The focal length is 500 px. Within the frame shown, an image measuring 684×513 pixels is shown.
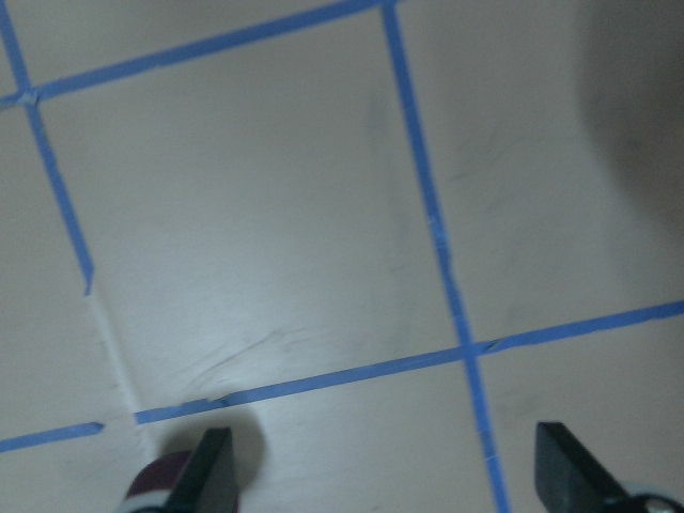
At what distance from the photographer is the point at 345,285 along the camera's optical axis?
336 mm

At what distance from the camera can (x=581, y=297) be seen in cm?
32.8

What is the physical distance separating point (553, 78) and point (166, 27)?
0.240 metres

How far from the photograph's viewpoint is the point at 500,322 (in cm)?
33.5

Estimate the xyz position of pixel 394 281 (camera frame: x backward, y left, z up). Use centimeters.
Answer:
(-33.3, -3.4, -1.7)

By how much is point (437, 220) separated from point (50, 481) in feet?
1.165

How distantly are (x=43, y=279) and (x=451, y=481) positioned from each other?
0.326 metres

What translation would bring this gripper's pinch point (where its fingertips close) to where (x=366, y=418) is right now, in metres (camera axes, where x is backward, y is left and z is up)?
(-0.195, -0.004, -0.058)

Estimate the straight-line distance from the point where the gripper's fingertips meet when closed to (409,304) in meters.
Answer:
0.181

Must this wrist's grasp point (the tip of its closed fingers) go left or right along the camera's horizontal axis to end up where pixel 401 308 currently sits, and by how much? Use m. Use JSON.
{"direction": "right", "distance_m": 0.027}

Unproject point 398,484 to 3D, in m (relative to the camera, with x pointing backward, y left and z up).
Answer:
(-0.365, -0.040, -0.168)

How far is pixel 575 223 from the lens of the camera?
0.319 metres

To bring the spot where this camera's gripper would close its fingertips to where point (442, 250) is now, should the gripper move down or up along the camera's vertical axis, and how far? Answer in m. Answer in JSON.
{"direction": "up", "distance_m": 0.062}

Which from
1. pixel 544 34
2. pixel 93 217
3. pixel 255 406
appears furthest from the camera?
pixel 255 406

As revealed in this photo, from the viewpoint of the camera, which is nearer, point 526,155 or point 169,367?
point 526,155

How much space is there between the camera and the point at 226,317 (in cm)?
34.6

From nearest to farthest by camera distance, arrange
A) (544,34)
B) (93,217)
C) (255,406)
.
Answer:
(544,34)
(93,217)
(255,406)

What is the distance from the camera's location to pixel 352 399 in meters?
0.353

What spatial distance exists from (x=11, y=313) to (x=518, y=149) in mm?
368

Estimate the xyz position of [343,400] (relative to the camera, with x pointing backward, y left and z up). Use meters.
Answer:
(-0.353, 0.001, -0.102)

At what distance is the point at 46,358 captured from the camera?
0.361 m

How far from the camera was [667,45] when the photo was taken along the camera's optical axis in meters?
0.295

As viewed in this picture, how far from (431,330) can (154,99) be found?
0.777 feet

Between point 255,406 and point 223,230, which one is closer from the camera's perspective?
point 223,230

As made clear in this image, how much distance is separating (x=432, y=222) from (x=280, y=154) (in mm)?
108

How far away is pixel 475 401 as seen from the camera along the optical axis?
0.348 meters

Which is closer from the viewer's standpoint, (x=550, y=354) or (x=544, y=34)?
(x=544, y=34)
